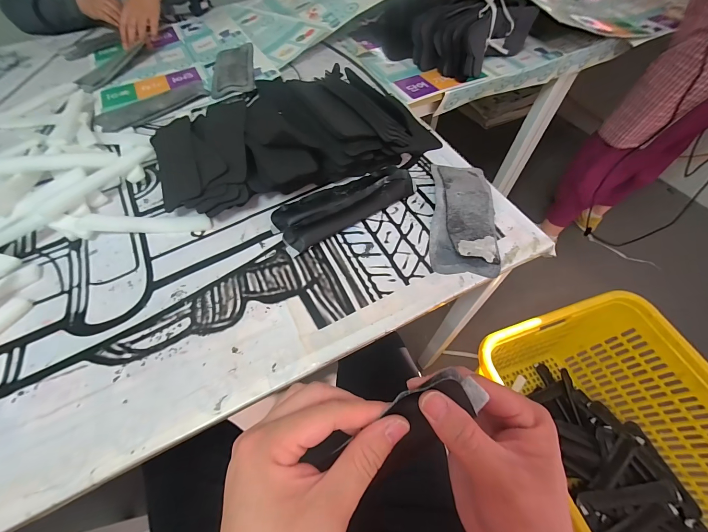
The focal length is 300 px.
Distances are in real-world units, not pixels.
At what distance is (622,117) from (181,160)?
1306mm

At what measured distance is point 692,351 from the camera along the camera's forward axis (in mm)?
739

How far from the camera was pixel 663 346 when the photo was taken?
31.12 inches

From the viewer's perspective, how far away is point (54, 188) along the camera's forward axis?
1.585ft

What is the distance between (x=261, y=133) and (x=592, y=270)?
1610 millimetres

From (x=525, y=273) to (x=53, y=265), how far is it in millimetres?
1519

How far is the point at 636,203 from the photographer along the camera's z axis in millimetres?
1320

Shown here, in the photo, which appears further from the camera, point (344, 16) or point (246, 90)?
point (344, 16)

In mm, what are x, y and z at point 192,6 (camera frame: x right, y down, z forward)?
(-543, -870, 1000)

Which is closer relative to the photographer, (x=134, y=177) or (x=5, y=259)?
(x=5, y=259)

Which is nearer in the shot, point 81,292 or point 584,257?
point 81,292

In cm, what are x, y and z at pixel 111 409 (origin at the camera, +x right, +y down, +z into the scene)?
(-27.0, 16.0, 33.2)

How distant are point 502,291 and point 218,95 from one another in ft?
4.195

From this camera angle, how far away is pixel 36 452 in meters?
0.311

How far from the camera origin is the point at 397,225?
467 mm

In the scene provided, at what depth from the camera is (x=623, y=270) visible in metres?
1.440

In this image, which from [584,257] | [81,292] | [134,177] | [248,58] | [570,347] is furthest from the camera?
[584,257]

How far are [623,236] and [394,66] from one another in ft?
4.444

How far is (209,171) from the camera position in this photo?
46.9 cm

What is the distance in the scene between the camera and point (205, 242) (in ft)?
1.509

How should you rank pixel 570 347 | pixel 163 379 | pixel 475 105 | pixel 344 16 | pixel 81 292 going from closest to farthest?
1. pixel 163 379
2. pixel 81 292
3. pixel 344 16
4. pixel 570 347
5. pixel 475 105

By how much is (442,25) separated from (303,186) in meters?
0.517

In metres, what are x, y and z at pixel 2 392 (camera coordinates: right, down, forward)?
(-0.410, 0.148, 0.348)
